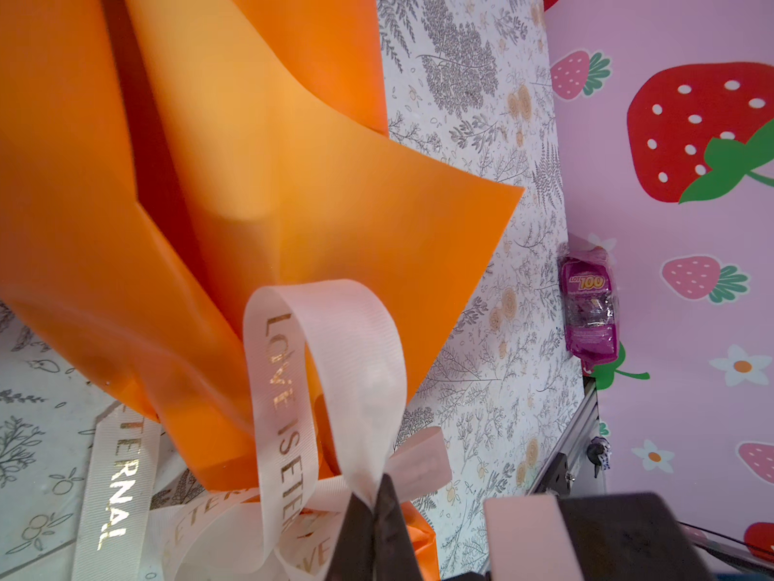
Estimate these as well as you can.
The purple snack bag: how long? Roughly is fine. 17cm
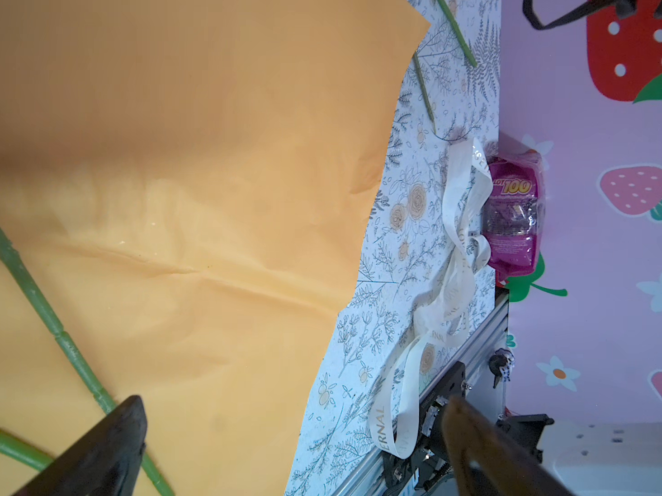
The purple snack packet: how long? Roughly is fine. 16cm
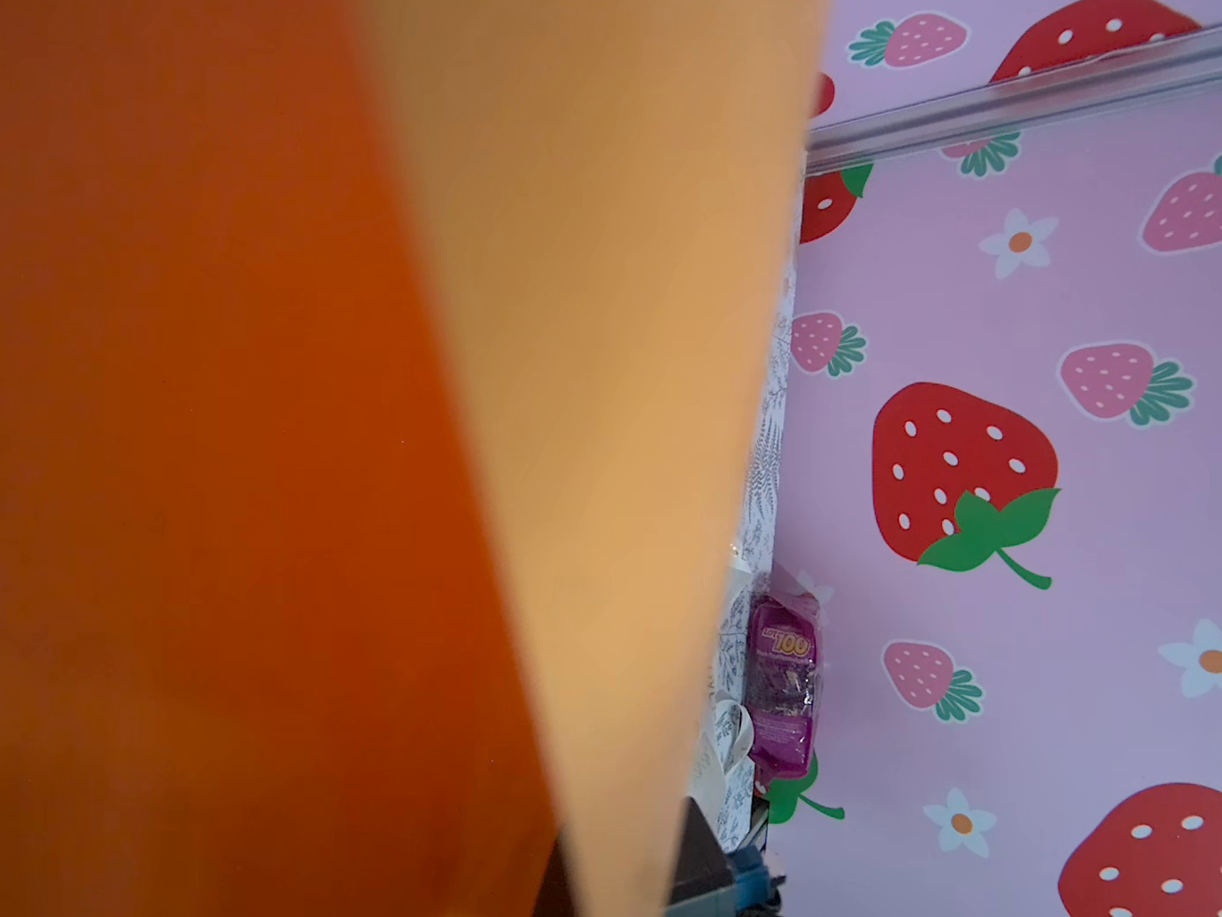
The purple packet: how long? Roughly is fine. 17cm
